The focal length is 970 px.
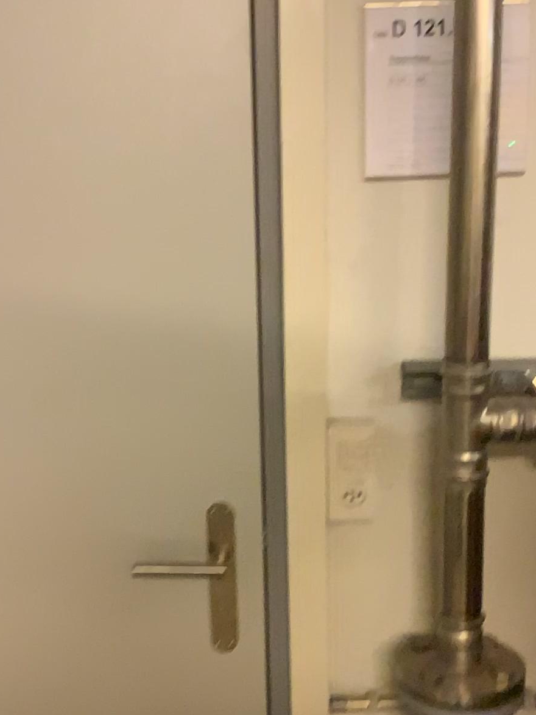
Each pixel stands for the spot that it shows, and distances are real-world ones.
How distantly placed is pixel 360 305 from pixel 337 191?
16 centimetres

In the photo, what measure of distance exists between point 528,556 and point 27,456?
75cm

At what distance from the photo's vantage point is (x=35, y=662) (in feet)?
4.75

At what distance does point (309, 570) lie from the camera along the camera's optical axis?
4.64ft

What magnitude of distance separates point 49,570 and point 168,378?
34cm

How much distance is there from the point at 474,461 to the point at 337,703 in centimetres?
55

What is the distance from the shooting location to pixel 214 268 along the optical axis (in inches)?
52.8

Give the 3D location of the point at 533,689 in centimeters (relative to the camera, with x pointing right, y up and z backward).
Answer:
(41, -51, -145)

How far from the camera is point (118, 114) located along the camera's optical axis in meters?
1.30

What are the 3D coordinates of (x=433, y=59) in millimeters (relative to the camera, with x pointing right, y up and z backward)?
(218, 391, -1307)

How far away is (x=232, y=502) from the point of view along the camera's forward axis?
1400 mm

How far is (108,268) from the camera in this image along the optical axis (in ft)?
4.40

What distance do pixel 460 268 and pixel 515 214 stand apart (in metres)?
0.26

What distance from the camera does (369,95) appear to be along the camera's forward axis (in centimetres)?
131

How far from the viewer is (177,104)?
1302mm

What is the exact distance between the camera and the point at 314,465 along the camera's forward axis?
4.51ft

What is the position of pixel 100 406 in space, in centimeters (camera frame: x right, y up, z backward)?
(-24, -7, -137)
